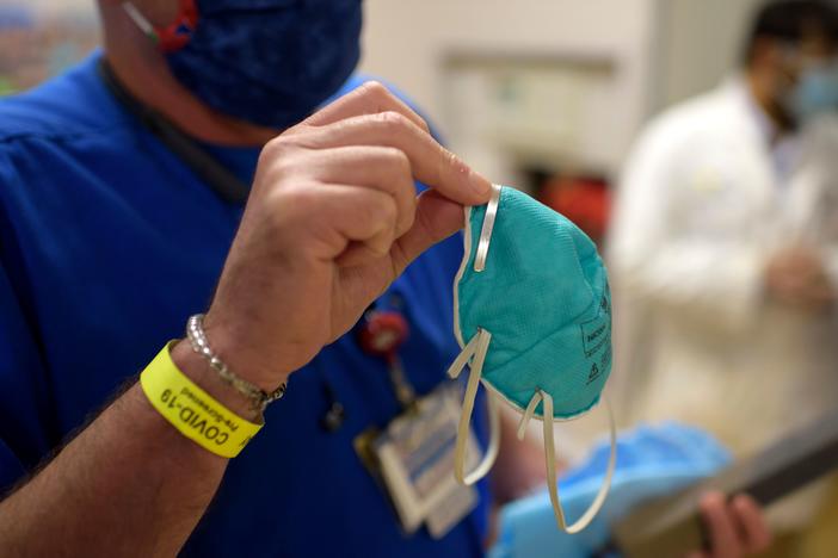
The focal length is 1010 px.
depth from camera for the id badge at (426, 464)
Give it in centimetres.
79.9

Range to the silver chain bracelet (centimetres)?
53.8

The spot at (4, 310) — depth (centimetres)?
62.0

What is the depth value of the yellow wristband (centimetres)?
53.6

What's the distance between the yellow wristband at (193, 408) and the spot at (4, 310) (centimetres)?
16.6

